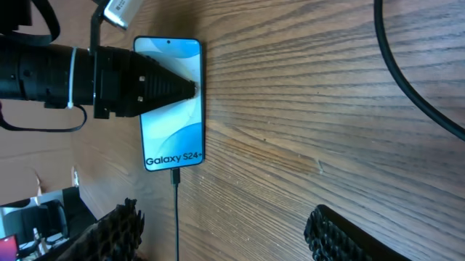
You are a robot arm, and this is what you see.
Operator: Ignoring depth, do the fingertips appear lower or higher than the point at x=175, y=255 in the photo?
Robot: In the photo, the fingertips appear higher than the point at x=175, y=255.
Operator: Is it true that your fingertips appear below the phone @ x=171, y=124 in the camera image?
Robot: Yes.
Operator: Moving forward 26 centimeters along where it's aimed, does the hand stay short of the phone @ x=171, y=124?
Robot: No.
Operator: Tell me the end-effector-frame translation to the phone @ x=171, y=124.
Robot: Go 2.8 inches to the left, 1.7 inches down and 7.5 inches forward.
